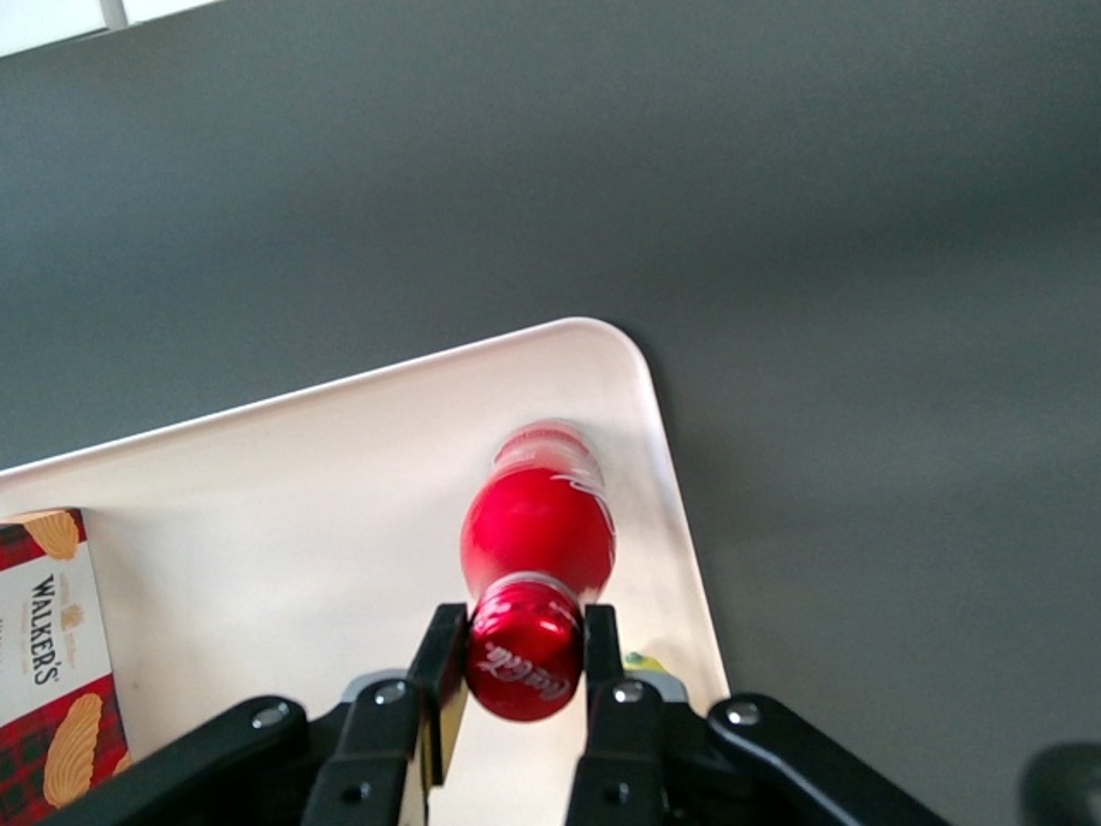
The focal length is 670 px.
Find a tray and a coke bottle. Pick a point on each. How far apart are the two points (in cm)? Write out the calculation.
Tray: at (277, 534), depth ≈ 33.7 cm
Coke bottle: at (537, 549), depth ≈ 16.8 cm
Offset in the image plane ≈ 14.0 cm
Depth offset = 33.7 - 16.8 = 16.9 cm
Total distance = √(offset in the image plane² + depth offset²) = √(14.0² + 16.9²) = 21.9 cm
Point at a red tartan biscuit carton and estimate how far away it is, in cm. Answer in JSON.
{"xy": [62, 744], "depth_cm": 31.0}
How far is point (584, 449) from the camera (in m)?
0.283
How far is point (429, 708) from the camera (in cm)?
12.0
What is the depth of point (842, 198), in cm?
30.9
